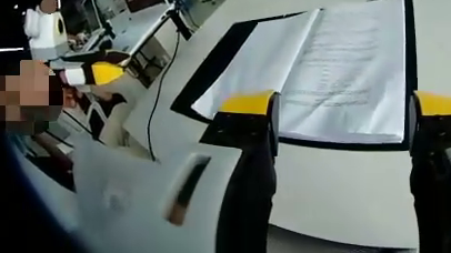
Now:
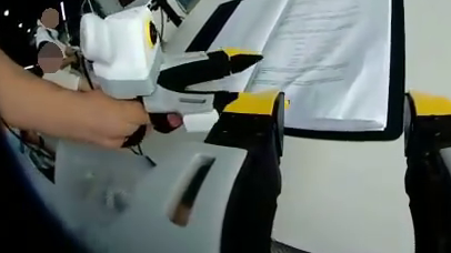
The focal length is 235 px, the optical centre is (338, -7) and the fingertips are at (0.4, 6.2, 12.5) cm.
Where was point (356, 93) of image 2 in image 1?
[380, 115]
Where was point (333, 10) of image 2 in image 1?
[354, 43]
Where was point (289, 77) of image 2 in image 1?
[318, 99]
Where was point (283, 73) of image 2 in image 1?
[313, 96]
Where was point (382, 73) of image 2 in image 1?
[400, 98]
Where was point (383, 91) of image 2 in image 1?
[401, 112]
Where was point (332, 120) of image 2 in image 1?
[361, 135]
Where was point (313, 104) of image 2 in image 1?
[344, 123]
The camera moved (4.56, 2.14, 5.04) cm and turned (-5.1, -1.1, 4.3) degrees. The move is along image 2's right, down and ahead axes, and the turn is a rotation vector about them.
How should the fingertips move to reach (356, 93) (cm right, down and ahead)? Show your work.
Same point in image 1: (380, 115)
Lens distortion: too large to triangulate
Depth ≈ 20.1 cm
Right of the camera ≈ 1.6 cm
Down from the camera ≈ 9.2 cm
From the fingertips = (right, down, depth) - fingertips = (1.6, 9.2, 20.1) - (0.4, 6.2, 12.5) = (1.2, 3.0, 7.6) cm
Is that point where the fingertips would close? no
